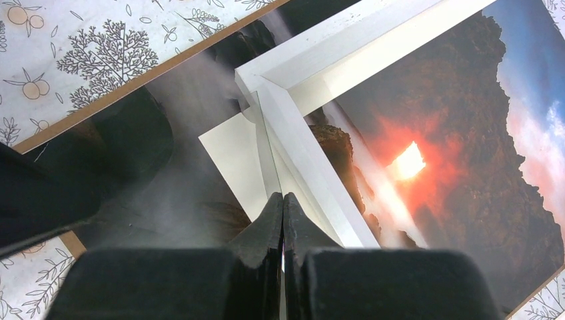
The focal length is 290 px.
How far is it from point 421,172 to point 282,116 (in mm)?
122

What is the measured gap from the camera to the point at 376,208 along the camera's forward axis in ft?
0.703

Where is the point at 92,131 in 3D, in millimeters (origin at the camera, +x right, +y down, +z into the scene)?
(-123, -20, 183)

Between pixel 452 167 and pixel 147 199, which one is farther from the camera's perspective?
pixel 452 167

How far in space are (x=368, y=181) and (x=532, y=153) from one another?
0.149 m

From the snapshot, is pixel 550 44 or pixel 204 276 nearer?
pixel 204 276

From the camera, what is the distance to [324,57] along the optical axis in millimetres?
189

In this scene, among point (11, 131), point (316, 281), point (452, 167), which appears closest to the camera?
point (316, 281)

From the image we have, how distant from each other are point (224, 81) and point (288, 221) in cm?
12.9

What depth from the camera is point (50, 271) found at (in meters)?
0.178

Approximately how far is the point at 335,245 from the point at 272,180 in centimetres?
11.8

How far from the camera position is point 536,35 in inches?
9.50

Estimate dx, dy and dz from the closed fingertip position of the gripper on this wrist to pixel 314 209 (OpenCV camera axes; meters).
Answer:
(0.020, 0.011, 0.037)

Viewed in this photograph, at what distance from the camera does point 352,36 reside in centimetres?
19.0

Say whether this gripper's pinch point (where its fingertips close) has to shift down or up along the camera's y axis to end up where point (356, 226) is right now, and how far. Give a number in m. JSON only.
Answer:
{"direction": "down", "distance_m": 0.021}

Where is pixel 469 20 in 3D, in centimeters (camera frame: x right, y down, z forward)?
(14.9, -11.6, 23.1)

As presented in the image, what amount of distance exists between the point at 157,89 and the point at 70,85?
0.054m

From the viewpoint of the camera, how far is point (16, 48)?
17.8 cm

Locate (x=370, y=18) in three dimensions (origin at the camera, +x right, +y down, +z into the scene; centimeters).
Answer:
(5.6, -9.5, 18.7)

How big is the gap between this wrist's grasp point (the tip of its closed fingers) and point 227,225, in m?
0.064

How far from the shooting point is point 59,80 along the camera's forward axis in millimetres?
182

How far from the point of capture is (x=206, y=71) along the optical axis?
0.195 meters

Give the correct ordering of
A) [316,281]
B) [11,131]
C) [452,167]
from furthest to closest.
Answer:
[452,167] → [11,131] → [316,281]

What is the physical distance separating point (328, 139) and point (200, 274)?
0.604ft

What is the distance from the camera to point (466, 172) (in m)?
0.227

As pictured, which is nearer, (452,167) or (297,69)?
(297,69)

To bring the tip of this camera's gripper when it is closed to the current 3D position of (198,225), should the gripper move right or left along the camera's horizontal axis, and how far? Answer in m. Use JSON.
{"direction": "left", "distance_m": 0.057}
